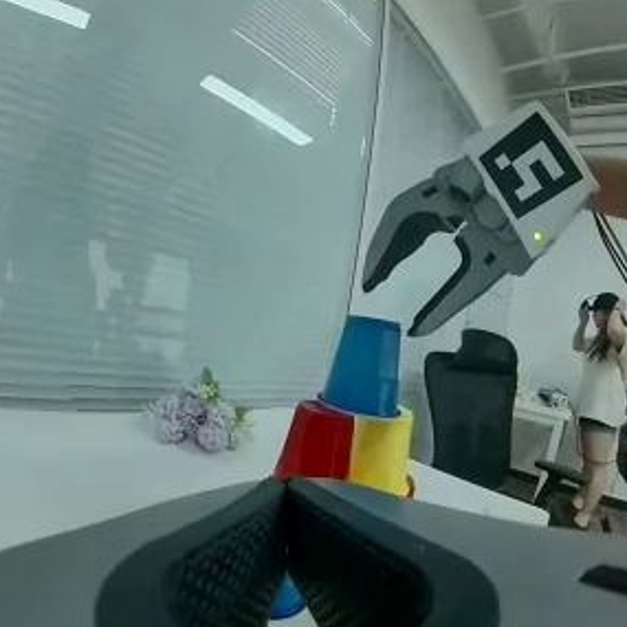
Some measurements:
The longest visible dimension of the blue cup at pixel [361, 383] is 75 millimetres.
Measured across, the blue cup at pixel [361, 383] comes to 50 millimetres.
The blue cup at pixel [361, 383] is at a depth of 257 millimetres.
